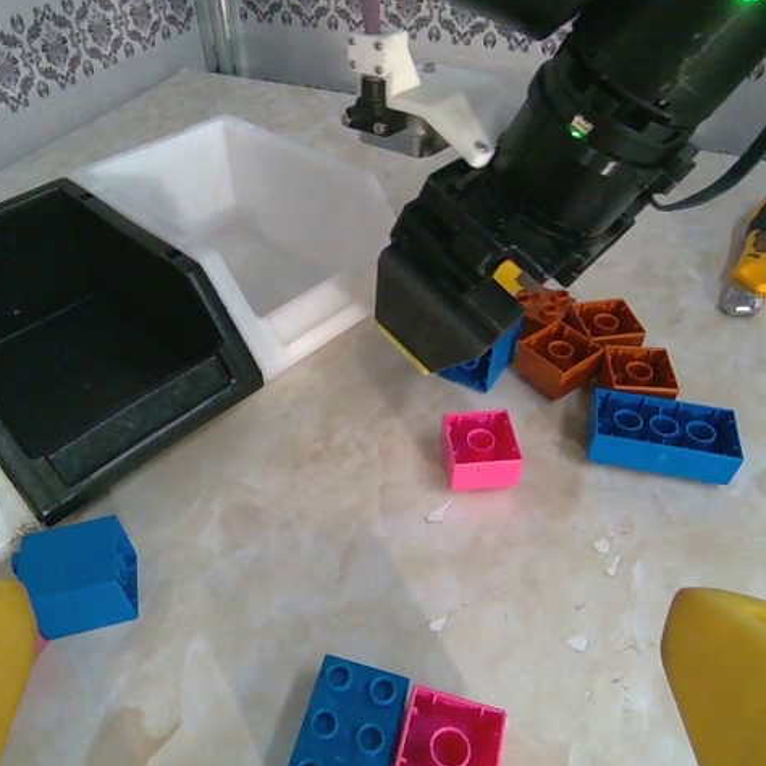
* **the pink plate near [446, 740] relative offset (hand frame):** Right: 1 inch, down: 5 inches, forward: 3 inches.
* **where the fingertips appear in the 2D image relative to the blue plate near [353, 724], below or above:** Above.
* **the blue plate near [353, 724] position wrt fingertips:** Right: 0 inches, down: 5 inches, forward: 3 inches.
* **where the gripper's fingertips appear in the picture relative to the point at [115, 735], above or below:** Above.
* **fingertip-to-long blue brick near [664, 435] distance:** 10 inches.
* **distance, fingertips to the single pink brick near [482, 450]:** 8 inches.
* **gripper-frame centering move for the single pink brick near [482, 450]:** Move 2 inches right and 3 inches down.
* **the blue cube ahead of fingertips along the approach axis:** 5 inches.
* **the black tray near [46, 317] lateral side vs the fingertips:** Left.
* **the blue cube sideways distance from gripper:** Left: 4 inches.
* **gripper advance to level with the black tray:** 12 inches.
